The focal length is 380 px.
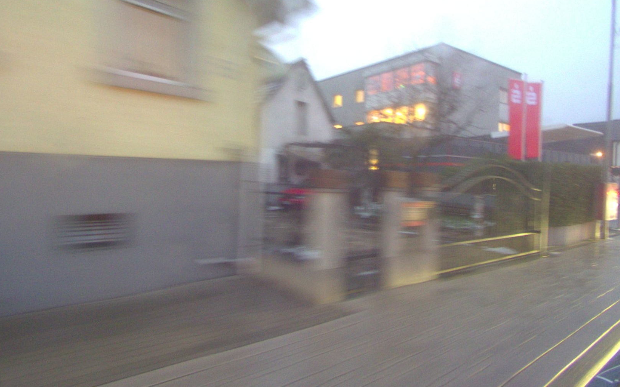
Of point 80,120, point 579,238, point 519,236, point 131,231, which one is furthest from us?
point 579,238

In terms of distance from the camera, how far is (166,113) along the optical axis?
4671 millimetres

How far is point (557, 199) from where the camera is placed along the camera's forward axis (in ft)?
31.8

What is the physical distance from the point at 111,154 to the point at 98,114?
0.44 meters

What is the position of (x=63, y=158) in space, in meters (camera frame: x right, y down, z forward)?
(-2.53, -0.35, 3.85)

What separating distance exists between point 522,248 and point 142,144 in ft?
27.1

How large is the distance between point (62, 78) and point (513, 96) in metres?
20.4

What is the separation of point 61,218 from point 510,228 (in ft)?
29.2

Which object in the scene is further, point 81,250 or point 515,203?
point 515,203

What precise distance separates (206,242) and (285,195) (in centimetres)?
121

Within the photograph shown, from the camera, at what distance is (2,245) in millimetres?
3533

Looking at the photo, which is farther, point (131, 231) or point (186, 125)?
point (186, 125)

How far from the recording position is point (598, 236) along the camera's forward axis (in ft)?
36.9

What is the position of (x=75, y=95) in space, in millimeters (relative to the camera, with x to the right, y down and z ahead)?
(-2476, -992, 3958)

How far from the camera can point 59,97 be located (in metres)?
3.86

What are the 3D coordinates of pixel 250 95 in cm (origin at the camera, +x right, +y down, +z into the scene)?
(-87, -136, 550)

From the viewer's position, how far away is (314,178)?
4.53 metres

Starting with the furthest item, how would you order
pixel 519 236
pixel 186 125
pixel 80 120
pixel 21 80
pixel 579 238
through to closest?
pixel 579 238 > pixel 519 236 > pixel 186 125 > pixel 80 120 > pixel 21 80

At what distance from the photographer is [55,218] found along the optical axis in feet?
12.5

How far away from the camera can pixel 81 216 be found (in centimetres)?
408

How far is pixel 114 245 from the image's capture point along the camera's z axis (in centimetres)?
434

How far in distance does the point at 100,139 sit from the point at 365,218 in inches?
129

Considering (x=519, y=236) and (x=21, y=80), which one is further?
(x=519, y=236)
